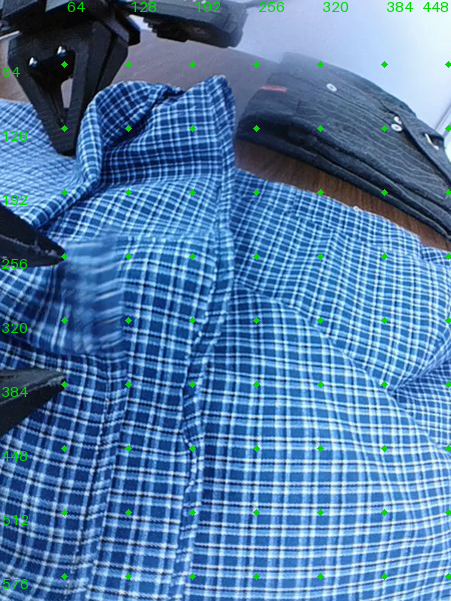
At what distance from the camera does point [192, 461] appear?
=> 9.5 cm
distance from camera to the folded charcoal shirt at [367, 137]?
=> 26.4 cm
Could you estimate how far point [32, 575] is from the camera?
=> 6.3 cm
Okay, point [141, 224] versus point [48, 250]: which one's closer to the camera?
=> Point [48, 250]
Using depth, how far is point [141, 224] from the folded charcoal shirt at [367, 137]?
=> 23.8 cm
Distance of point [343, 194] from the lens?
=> 24.0 cm
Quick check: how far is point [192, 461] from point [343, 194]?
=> 21.9 cm
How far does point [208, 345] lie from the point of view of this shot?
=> 10.5 cm
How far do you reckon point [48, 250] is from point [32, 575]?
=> 9.5 cm
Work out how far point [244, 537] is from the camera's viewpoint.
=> 8.6 cm
